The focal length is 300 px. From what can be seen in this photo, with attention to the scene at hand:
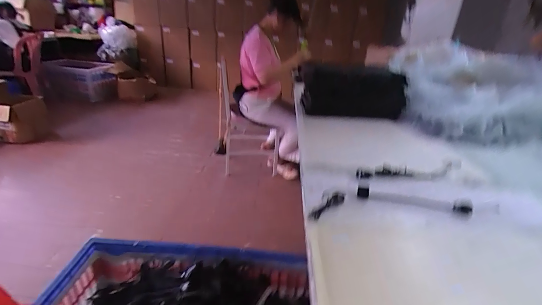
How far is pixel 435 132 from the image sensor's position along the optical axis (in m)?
1.132

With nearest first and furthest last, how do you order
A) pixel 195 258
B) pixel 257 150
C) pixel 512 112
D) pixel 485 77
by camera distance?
pixel 195 258 → pixel 512 112 → pixel 485 77 → pixel 257 150

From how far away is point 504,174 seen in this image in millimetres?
876

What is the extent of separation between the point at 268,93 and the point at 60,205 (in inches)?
56.37

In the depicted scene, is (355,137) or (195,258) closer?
(195,258)

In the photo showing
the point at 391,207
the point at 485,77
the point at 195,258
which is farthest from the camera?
the point at 485,77

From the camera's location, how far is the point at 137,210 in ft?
6.321

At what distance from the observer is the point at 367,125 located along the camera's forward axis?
4.146 feet

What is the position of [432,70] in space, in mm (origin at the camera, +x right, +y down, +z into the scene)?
(739, -378, 1389)

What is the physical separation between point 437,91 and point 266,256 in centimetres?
91.2

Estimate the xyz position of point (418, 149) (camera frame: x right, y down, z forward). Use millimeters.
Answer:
(560, -11, 1149)

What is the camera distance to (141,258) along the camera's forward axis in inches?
36.95

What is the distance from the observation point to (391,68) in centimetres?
139.5

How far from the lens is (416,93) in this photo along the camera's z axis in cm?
121.1

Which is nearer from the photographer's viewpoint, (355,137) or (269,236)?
(355,137)

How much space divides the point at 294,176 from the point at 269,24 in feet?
3.542

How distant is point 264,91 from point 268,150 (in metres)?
0.553

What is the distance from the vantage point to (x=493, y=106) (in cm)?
112.9

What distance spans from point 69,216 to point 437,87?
77.42 inches

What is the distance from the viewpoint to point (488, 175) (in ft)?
2.852

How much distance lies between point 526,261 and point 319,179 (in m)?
0.422

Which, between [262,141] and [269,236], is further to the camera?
[262,141]

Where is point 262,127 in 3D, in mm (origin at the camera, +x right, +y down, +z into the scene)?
(-59, -177, 2103)
